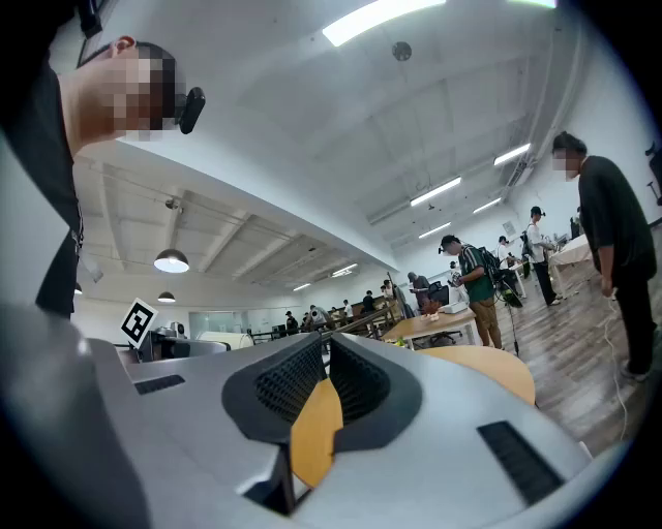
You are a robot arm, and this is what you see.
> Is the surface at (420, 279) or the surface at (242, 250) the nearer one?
surface at (420, 279)
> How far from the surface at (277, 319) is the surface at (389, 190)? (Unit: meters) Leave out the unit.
6.03
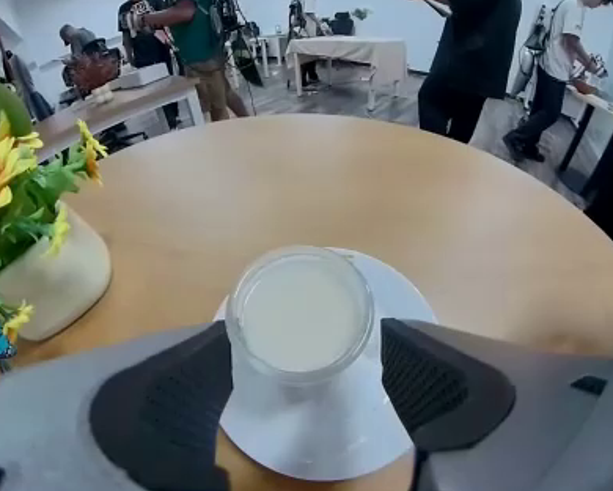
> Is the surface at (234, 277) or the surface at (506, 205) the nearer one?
surface at (234, 277)
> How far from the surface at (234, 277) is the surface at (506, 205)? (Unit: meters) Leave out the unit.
0.31
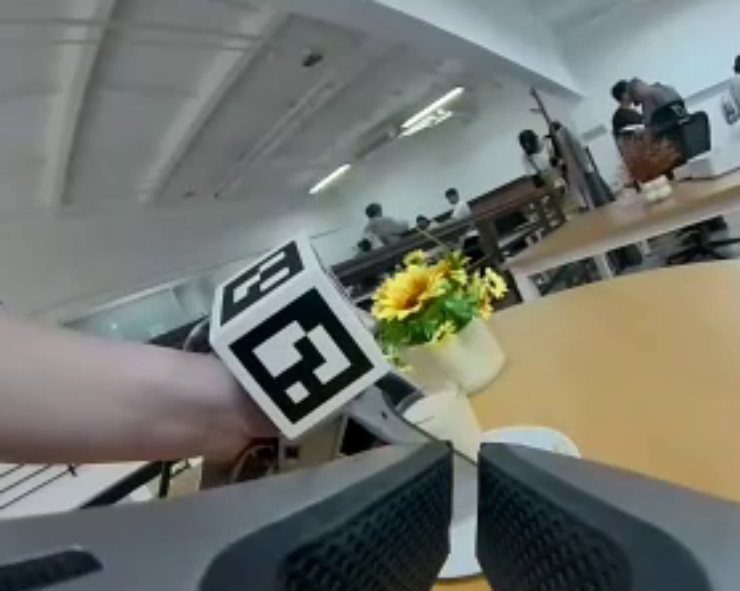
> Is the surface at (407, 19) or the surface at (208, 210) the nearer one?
surface at (407, 19)
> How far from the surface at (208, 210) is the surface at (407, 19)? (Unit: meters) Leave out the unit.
5.50
